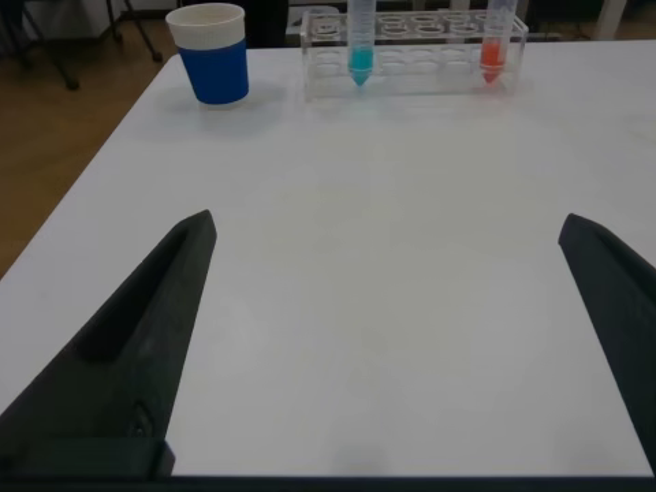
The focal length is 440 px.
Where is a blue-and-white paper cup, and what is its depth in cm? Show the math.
Location: (216, 52)
Endpoints: (180, 56), (244, 52)
Apparent size = sqrt((244 - 180)**2 + (56 - 52)**2) = 64 px
Physical size ~ 6.4 cm
Distance from the camera = focal length * physical size / apparent size = 440 * 6.4 / 64 = 44.0 cm
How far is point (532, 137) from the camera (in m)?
0.436
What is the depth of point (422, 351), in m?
0.262
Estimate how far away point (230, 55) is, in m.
0.447
